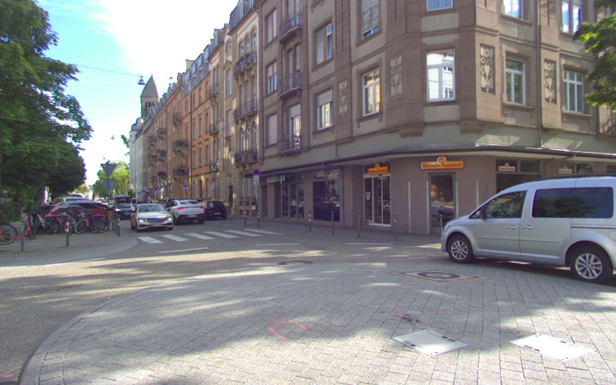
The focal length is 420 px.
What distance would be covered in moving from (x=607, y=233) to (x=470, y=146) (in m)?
8.14

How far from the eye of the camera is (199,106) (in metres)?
45.7

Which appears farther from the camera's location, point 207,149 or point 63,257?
point 207,149

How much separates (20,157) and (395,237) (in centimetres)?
1511

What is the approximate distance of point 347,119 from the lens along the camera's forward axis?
66.0ft

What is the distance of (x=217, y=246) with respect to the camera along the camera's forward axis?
13.1 metres

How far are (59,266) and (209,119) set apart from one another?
34168 mm

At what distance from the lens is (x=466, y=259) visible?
30.5 feet

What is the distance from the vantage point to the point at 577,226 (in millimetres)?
7243

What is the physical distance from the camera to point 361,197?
20102 millimetres

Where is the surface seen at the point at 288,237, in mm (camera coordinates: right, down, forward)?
(-736, 1677, 15841)

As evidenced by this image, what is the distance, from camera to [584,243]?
23.3 feet

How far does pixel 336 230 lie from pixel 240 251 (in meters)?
7.28

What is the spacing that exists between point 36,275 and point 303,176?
1681 centimetres

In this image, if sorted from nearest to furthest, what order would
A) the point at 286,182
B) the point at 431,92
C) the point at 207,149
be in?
the point at 431,92
the point at 286,182
the point at 207,149

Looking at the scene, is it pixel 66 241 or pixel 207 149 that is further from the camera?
pixel 207 149

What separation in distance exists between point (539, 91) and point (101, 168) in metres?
21.4

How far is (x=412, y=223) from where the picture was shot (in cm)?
1635

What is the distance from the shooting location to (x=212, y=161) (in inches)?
1632

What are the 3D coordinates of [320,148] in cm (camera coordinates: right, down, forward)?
(64, -233, 2271)

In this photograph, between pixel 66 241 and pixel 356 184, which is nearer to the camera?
pixel 66 241

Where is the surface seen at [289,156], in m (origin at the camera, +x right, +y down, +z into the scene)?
(-1.18, -2.23, 26.09)

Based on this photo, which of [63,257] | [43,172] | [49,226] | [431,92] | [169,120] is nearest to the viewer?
[63,257]
